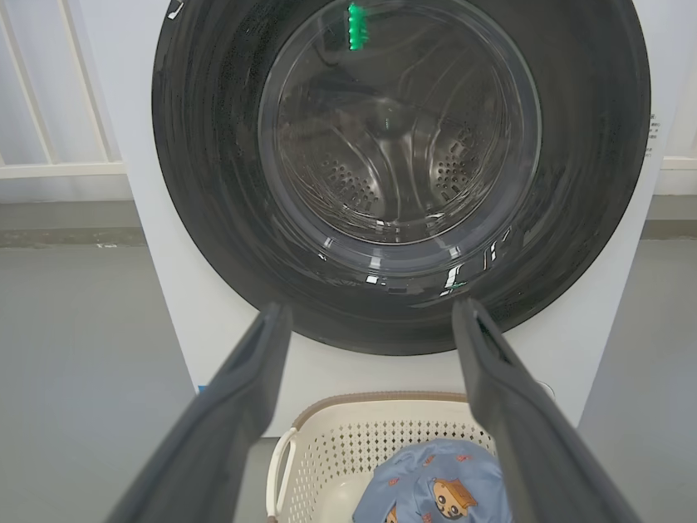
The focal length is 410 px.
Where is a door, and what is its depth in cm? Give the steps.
Position in the image: (601, 118)
Opposite edges: (158, 152), (644, 152)
Span in pixels = 644 - 158 = 486 px
Physical span ≈ 47.8 cm
Distance = focal length · physical span / span in pixels = 410 · 47.8 / 486 = 40.3 cm
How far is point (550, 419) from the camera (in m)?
0.072
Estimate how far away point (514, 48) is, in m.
0.382
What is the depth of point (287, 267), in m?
0.472
